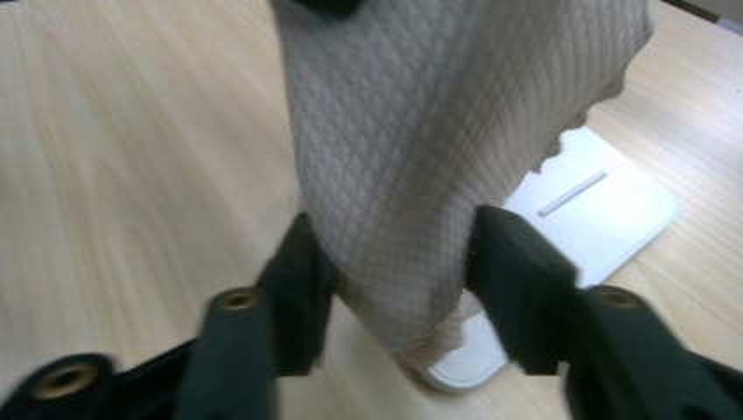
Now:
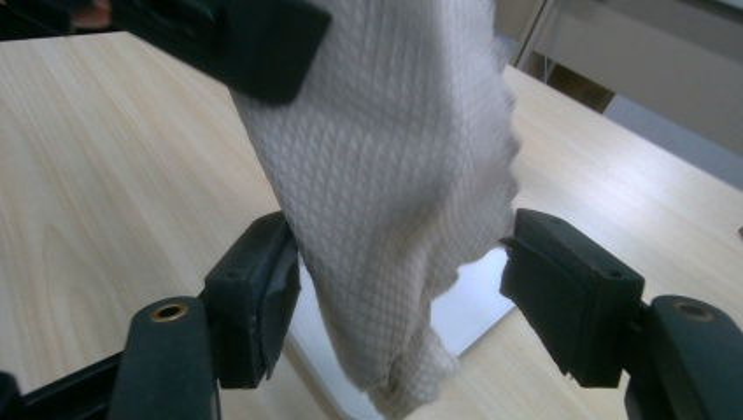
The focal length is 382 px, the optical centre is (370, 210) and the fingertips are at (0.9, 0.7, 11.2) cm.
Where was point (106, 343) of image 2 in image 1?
[162, 286]
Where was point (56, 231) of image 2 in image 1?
[109, 168]
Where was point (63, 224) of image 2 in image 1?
[115, 161]
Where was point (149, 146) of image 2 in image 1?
[198, 77]
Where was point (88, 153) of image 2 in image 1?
[136, 86]
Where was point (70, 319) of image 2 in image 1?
[126, 259]
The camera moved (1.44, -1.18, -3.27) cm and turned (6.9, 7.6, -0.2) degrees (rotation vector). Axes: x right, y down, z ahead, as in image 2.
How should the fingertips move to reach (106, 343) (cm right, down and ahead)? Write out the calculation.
In image 1: (162, 286)
Lens distortion: small, but the point shifts too little to triangulate reliably
Depth by eye ≈ 17.5 cm
Right of the camera ≈ -12.3 cm
Down from the camera ≈ 6.2 cm
From the fingertips = (right, down, depth) - fingertips = (-12.3, 6.2, 17.5) - (0.9, 0.7, 11.2) = (-13.2, 5.5, 6.3) cm
Between the fingers? no
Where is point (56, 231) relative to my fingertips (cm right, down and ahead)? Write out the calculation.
In image 1: (109, 168)
Lens distortion: small
Without the rotation = (109, 168) rotated by (-6.9, -7.6, 0.2) degrees = (29, 211)
Disparity in x = 29 - 56 = -27 px
Pixels from centre = 29 - 370 = -341 px
Depth = (focal length * move right - pixels from centre * move ahead) / disparity = (382 * 1.44 - (-341) * (-3.27)) / (-27) = (550.08 - 1115.07) / (-27) = -564.99 / (-27) = 20.9 cm
Right of the camera ≈ -17.3 cm
Down from the camera ≈ 1.2 cm
From the fingertips = (right, down, depth) - fingertips = (-17.3, 1.2, 20.9) - (0.9, 0.7, 11.2) = (-18.2, 0.5, 9.7) cm
Between the fingers? no
